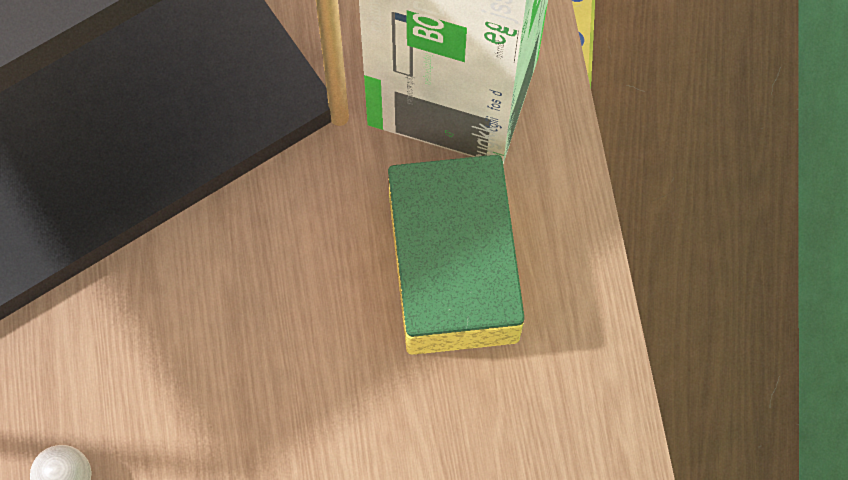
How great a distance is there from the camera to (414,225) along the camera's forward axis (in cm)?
75.5

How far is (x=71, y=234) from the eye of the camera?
2.546ft

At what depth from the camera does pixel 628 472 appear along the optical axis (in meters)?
0.754

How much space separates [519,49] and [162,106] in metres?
0.212

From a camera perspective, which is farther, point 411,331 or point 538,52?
point 538,52

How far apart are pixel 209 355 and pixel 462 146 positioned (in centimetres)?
16.7

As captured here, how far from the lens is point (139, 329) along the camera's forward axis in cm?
77.7

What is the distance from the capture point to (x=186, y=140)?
2.603ft

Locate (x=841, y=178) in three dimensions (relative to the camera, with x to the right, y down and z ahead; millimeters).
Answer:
(348, -51, 1291)

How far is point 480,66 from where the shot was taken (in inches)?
27.89

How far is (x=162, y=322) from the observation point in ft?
2.553

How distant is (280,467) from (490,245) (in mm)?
148

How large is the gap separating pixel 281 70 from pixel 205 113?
1.79 inches

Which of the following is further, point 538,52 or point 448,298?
point 538,52

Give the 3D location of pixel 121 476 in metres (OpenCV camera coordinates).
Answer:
(-0.147, 0.115, 0.752)

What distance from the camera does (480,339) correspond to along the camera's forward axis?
0.759m

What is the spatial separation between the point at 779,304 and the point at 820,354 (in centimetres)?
10.5

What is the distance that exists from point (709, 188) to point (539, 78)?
0.661m

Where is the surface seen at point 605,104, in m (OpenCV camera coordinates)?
(0.173, -0.129, 1.480)

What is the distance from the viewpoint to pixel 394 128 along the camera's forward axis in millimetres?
807

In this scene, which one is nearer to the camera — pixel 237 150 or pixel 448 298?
pixel 448 298
